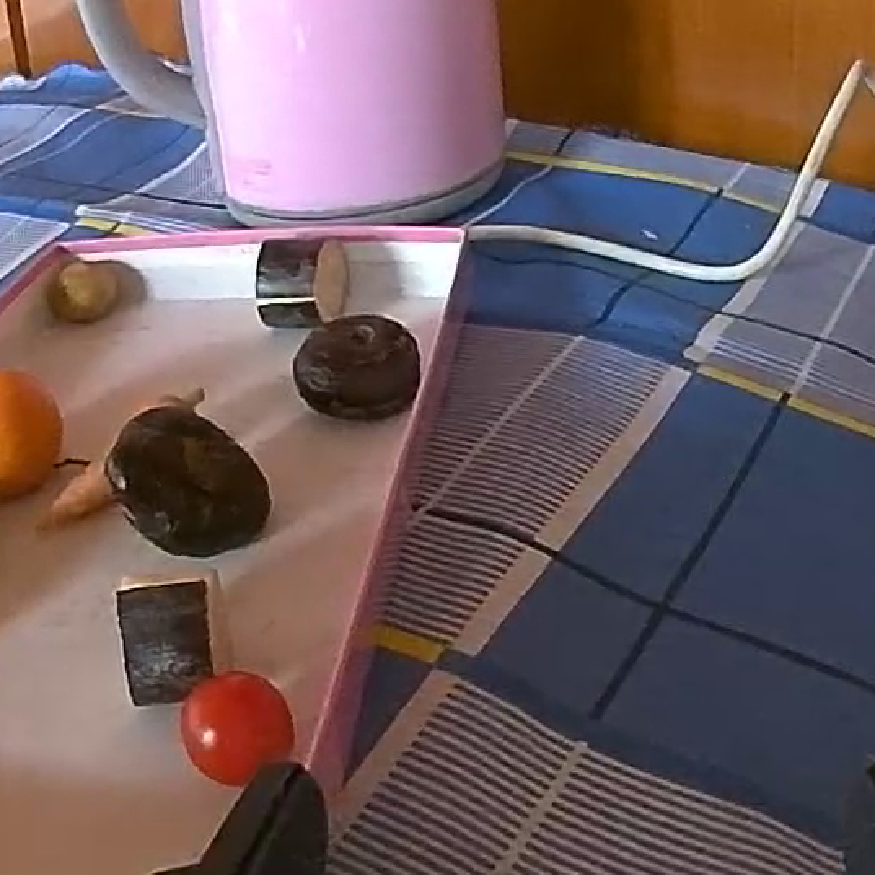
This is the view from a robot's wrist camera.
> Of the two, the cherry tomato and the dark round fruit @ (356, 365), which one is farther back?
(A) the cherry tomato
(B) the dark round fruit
B
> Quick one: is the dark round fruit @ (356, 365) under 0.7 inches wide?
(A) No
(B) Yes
A
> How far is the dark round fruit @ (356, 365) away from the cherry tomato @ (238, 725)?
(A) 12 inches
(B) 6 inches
B
